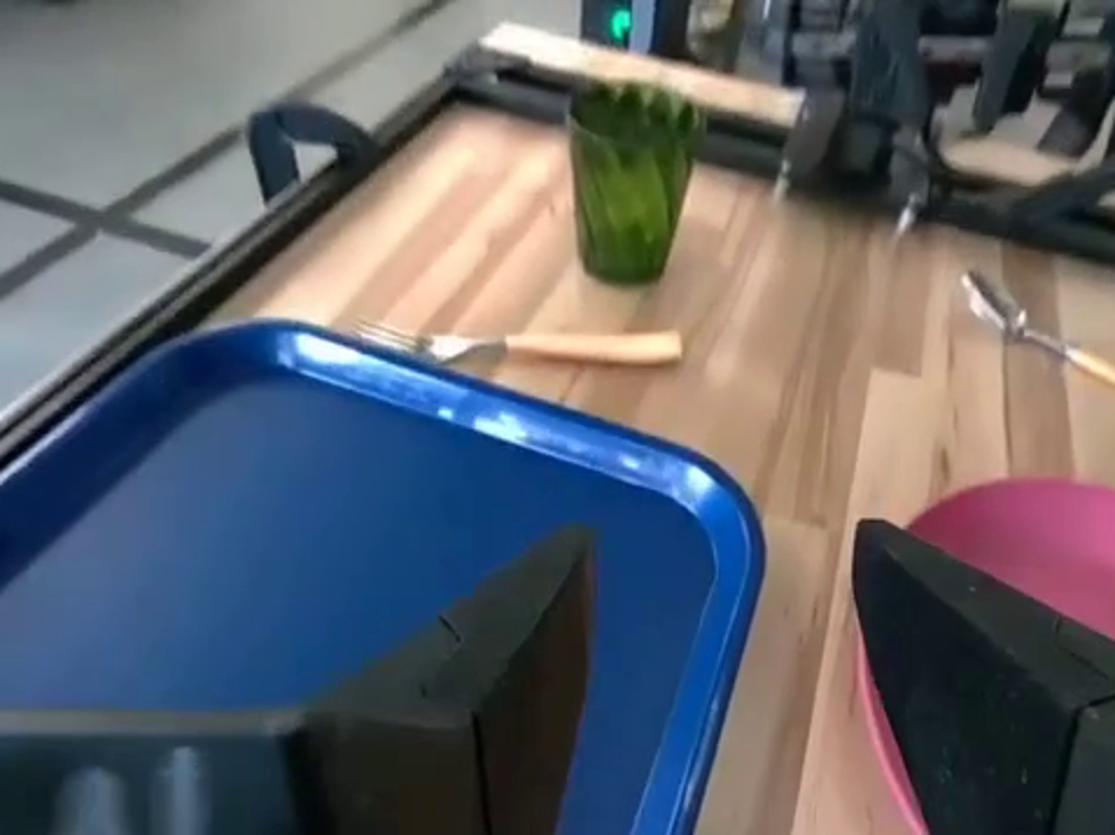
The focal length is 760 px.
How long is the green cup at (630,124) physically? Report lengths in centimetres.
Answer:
Around 13.0 centimetres long.
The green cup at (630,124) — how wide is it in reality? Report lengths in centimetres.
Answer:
Probably around 7.4 centimetres.
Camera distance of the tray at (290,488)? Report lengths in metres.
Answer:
About 0.391 metres from the camera.
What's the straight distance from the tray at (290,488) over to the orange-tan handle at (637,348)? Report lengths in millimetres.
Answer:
I'd say 214 millimetres.
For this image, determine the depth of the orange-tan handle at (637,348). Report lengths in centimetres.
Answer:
The orange-tan handle at (637,348) sits about 47.9 centimetres away.
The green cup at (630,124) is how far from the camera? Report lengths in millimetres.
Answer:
504 millimetres, roughly.
